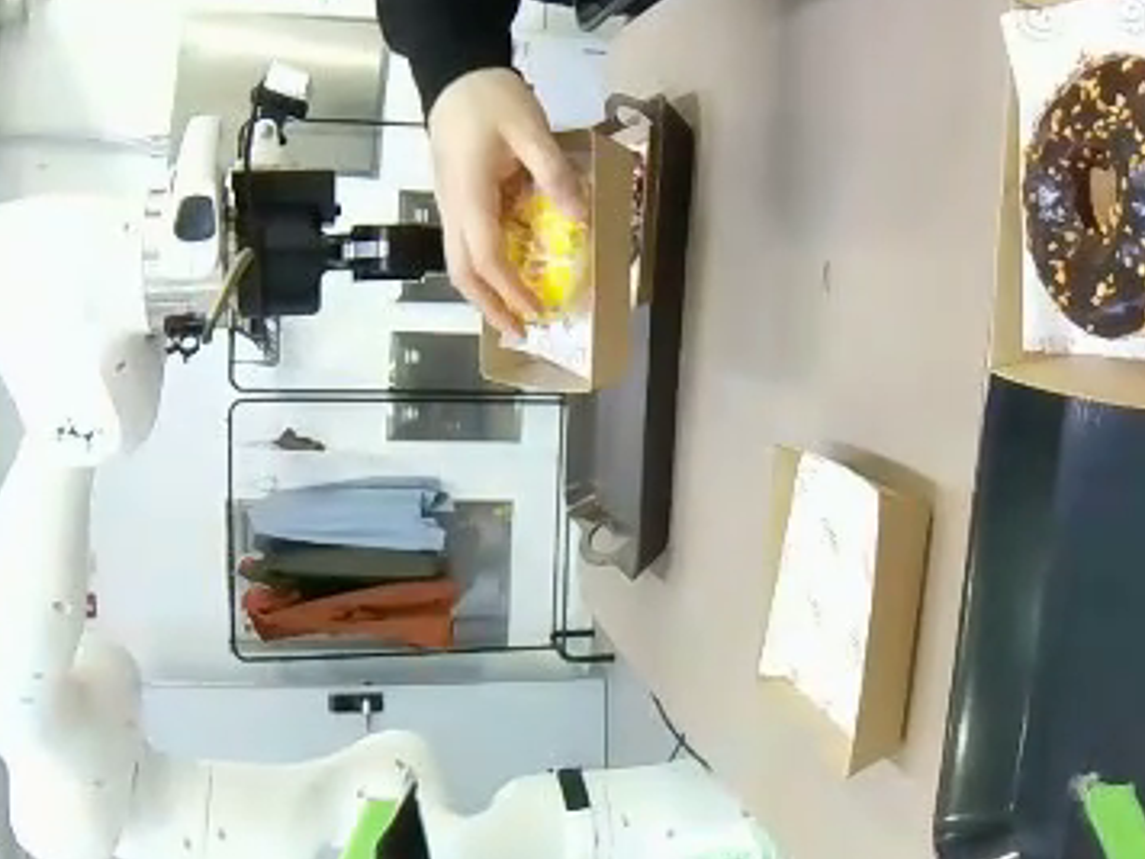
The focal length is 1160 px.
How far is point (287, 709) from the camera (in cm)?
425.6
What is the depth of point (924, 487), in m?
0.543
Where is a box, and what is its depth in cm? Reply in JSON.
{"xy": [892, 516], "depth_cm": 53.4}
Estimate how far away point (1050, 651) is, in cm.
43.8
